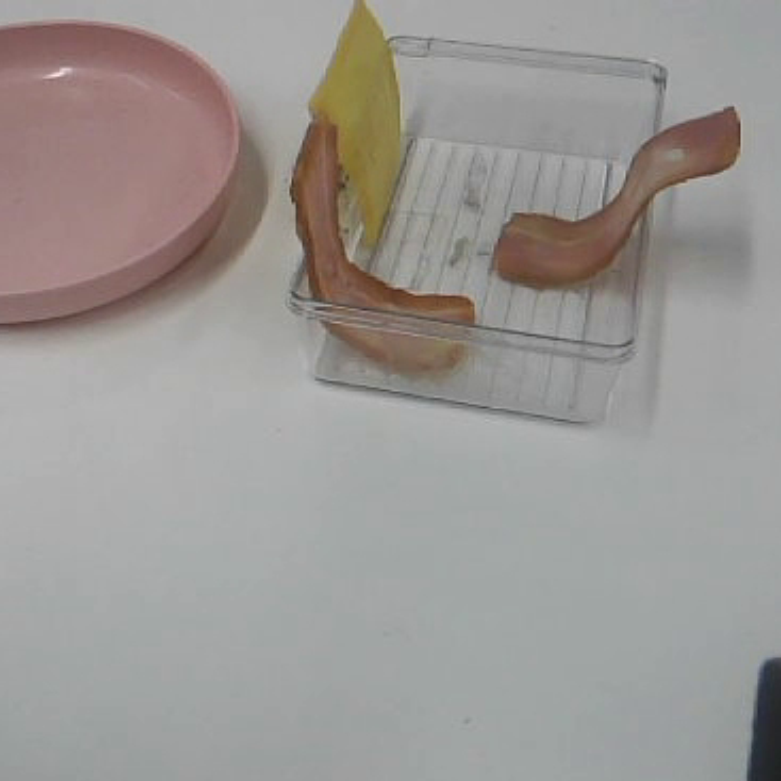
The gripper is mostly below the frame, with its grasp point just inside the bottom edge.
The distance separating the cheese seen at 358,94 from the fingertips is 38.2 centimetres.
